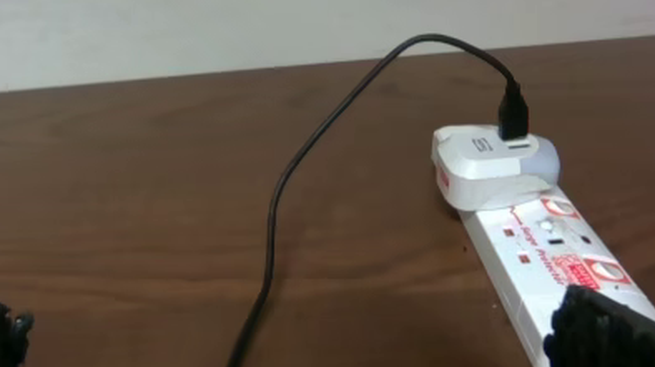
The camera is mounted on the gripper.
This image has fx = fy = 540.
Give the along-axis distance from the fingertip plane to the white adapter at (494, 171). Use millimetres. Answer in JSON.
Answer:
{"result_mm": 218}
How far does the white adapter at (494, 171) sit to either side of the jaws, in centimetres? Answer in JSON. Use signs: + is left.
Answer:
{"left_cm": -13.4}
